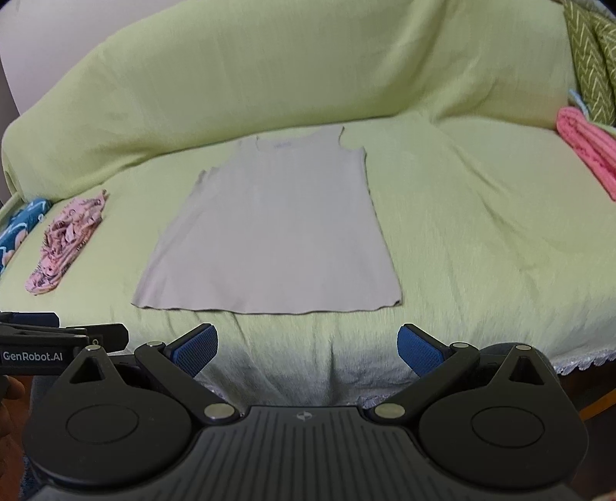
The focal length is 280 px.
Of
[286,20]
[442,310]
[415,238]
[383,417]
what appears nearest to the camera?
[383,417]

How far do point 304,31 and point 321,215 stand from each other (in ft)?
1.513

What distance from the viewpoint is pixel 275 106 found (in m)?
0.649

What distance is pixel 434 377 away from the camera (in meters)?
0.069

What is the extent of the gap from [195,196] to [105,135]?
1.765 feet

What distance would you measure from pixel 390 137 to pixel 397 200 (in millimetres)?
234

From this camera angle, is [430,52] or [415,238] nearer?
[415,238]

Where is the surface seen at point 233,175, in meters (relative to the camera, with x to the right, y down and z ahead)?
(-0.146, -0.170, 0.558)

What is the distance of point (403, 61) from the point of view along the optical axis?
528mm

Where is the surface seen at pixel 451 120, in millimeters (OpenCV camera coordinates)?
(359, -340, 583)

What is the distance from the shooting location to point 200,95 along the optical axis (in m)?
0.630

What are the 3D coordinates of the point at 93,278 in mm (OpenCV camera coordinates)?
(-414, 38, 451)

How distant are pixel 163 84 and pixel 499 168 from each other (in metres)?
0.821

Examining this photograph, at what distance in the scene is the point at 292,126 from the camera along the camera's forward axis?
0.691 metres

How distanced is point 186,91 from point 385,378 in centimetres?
77.5

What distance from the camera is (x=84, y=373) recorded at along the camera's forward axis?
6.4 centimetres

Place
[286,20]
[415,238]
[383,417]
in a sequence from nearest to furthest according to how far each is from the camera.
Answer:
[383,417] → [415,238] → [286,20]

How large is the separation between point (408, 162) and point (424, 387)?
19.79 inches

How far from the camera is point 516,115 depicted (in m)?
0.519

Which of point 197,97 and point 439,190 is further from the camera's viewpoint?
point 197,97

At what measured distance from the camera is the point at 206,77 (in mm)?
594

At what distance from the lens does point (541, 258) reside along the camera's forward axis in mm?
295

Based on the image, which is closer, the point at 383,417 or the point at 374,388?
the point at 383,417
